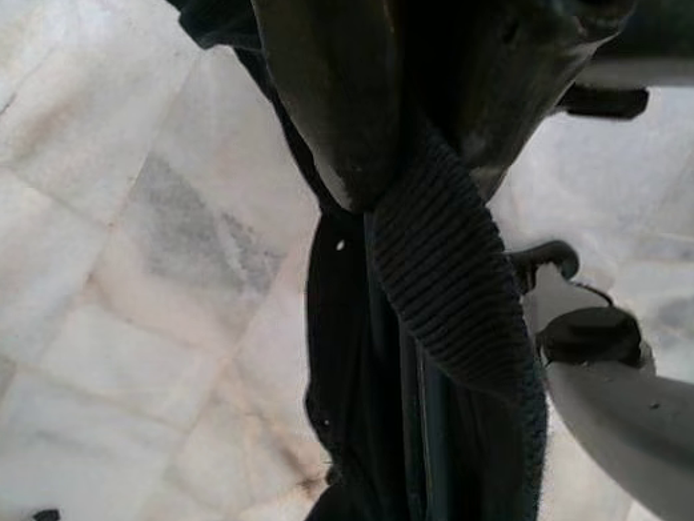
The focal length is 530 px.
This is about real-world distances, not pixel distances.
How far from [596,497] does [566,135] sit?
62.2 centimetres

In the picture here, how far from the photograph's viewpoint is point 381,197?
79 millimetres

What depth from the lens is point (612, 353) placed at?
1.351ft

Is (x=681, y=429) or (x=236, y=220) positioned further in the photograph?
(x=236, y=220)

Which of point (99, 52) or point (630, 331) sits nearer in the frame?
point (630, 331)

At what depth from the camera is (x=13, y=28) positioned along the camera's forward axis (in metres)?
0.74

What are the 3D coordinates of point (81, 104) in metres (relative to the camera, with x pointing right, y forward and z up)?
(-0.379, 0.765, 0.223)

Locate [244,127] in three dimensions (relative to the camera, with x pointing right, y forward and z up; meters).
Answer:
(-0.148, 0.767, 0.192)

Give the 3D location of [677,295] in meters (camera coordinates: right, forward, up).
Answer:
(0.515, 0.807, -0.054)

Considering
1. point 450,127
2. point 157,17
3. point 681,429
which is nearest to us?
point 450,127

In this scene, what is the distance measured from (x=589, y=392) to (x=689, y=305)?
561 millimetres

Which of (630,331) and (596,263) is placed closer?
(630,331)

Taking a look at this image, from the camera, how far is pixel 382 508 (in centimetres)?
11.6

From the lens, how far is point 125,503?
926 millimetres

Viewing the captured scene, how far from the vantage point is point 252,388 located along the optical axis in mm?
870

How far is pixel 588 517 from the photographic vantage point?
91.2cm

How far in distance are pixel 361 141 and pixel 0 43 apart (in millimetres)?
887

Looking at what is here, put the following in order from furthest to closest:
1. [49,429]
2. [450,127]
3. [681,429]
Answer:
[49,429] > [681,429] > [450,127]

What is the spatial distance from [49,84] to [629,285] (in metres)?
0.91

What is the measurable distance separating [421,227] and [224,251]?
767 millimetres

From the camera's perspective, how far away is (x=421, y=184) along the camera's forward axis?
6.7 centimetres

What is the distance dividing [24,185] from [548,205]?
77.4 cm

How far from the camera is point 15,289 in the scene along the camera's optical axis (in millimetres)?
831
